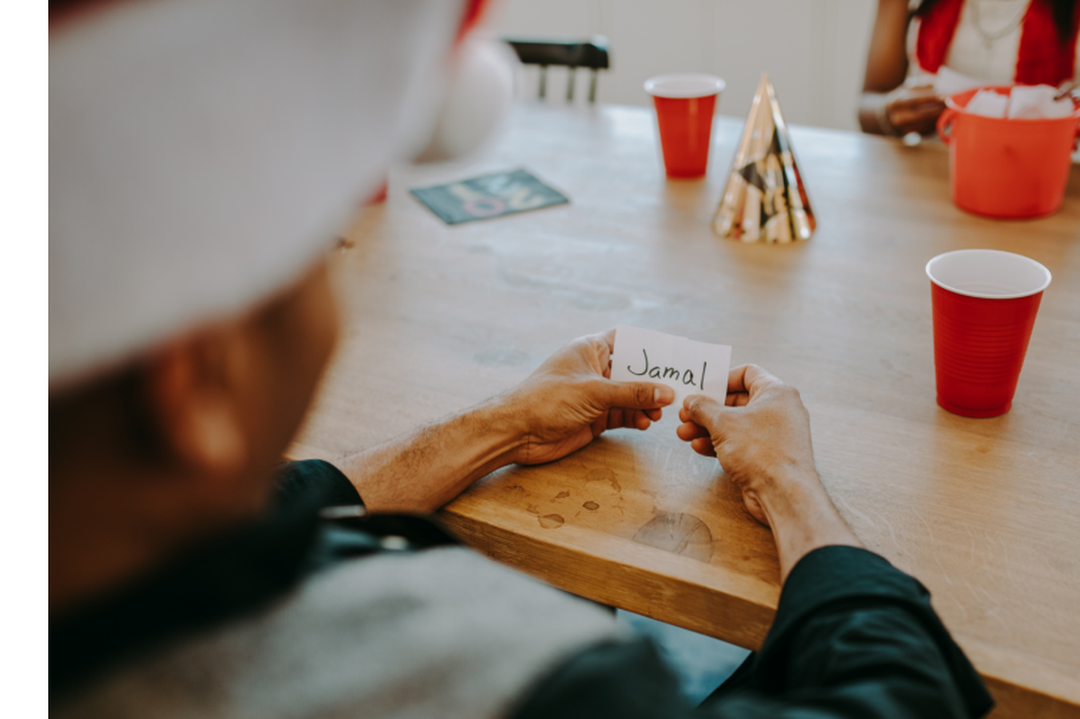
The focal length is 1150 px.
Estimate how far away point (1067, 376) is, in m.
0.876
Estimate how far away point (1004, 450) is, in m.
0.795
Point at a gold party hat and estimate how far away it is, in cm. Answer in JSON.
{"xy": [764, 181], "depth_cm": 112.0}
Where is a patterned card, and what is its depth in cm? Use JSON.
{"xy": [488, 197], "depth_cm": 128.7}
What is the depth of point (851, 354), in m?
0.923
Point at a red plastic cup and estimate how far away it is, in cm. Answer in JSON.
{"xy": [982, 327], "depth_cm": 79.0}
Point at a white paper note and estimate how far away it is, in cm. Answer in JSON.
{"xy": [670, 364], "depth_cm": 82.6}
